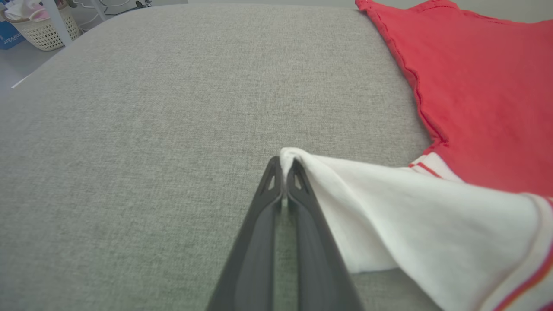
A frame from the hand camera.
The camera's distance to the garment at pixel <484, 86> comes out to 0.169 m.
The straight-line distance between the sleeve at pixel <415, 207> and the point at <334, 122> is 0.073 m.
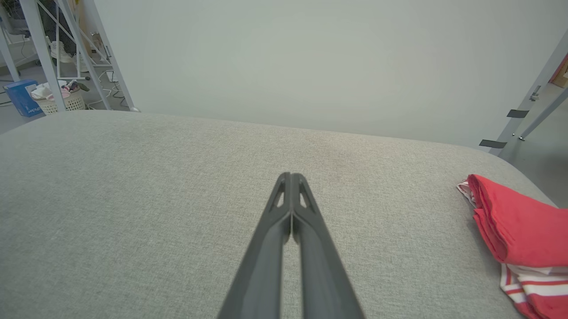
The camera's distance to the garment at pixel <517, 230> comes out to 0.211 m.
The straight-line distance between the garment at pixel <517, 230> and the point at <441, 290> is 0.106 m.
